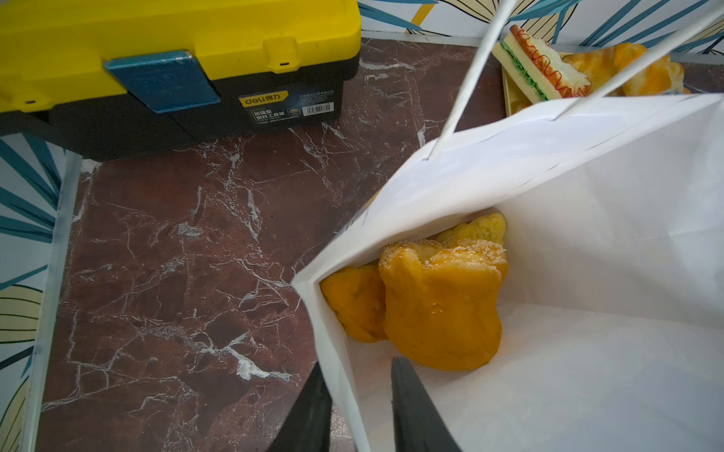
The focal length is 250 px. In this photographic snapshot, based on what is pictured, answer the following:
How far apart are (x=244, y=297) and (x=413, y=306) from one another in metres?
0.24

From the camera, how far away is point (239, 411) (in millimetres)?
308

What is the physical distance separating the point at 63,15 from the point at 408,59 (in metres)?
0.38

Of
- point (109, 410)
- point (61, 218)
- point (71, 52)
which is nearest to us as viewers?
point (71, 52)

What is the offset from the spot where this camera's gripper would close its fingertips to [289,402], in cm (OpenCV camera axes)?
(-9.1, 15.6, 22.0)

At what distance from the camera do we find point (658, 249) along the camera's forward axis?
145mm

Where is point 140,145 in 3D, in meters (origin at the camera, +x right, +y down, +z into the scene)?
(-0.274, -0.092, 0.312)

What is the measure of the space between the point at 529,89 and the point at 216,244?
48.5 cm

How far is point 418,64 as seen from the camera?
40.9 centimetres

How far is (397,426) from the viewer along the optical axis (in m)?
0.08

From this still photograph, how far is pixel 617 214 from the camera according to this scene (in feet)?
0.52

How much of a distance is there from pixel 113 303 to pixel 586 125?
1.547 ft

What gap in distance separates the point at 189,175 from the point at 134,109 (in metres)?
0.11

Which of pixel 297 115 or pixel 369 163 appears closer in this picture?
pixel 297 115

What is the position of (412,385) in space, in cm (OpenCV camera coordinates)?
(1.6, 4.6, 7.8)

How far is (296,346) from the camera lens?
1.068ft

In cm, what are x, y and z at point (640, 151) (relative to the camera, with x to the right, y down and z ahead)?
(15.1, -3.7, 13.7)

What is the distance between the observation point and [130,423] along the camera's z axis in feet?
0.97

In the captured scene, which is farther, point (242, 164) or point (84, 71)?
point (242, 164)

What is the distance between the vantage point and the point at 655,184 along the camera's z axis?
13.6 centimetres

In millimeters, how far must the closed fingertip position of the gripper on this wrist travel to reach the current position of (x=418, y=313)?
94

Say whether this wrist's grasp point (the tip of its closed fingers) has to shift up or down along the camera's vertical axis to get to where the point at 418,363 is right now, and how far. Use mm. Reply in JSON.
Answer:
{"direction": "down", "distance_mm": 53}

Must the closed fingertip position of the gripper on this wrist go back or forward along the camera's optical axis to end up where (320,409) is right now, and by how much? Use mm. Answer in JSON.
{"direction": "back", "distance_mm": 24}

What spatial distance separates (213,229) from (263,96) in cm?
17.4

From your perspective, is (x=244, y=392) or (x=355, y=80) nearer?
(x=244, y=392)

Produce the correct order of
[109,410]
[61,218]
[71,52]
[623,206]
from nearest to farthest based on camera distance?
[623,206] < [71,52] < [109,410] < [61,218]

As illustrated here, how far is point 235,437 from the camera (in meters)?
0.30
